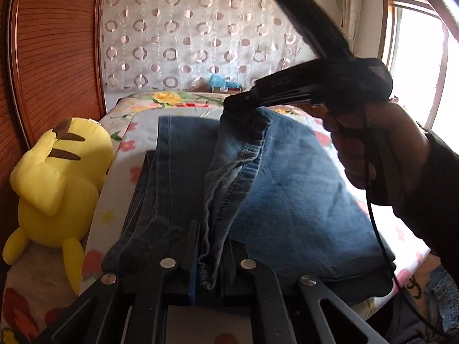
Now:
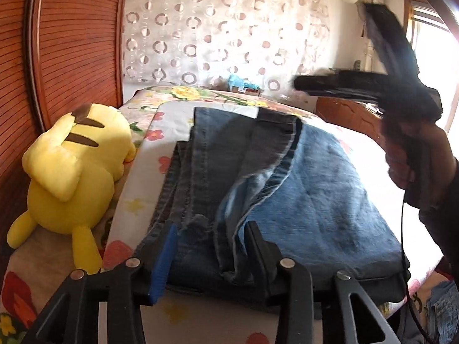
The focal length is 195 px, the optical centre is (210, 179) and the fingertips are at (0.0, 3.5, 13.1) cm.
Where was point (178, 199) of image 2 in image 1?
[144, 208]
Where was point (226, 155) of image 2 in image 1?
[191, 160]
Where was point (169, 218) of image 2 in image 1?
[136, 226]
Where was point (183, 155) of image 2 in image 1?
[150, 165]
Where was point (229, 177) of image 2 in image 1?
[195, 181]
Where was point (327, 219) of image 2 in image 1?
[300, 211]
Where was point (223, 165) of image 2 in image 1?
[188, 170]
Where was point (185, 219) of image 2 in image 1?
[150, 226]
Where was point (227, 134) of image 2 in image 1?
[191, 140]
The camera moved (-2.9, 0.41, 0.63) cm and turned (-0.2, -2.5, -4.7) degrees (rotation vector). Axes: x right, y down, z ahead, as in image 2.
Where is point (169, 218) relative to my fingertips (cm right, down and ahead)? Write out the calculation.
Same point in image 1: (136, 226)
Lens distortion: too large to triangulate
Depth by eye ≈ 16.6 cm
Right of the camera ≈ -3.6 cm
Down from the camera ≈ 3.5 cm
From the fingertips = (right, down, depth) − fingertips = (-3.6, 3.5, 16.6) − (0.0, 3.5, 13.1) = (-3.6, 0.0, 3.5) cm
If I closed now, would that point be between the fingertips? no
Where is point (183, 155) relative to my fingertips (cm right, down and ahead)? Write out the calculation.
Same point in image 1: (150, 165)
Lens distortion: too large to triangulate
Depth by eye ≈ 23.2 cm
Right of the camera = (x − centre x) × depth ÷ focal length = (183 − 210) × 23.2 ÷ 195 = -3.2 cm
Down from the camera = (y − centre y) × depth ÷ focal length = (155 − 179) × 23.2 ÷ 195 = -2.9 cm
From the fingertips = (right, down, depth) − fingertips = (-3.2, -2.9, 23.2) − (0.0, 3.5, 13.1) = (-3.2, -6.4, 10.1) cm
If I closed now, would that point be between the fingertips? no
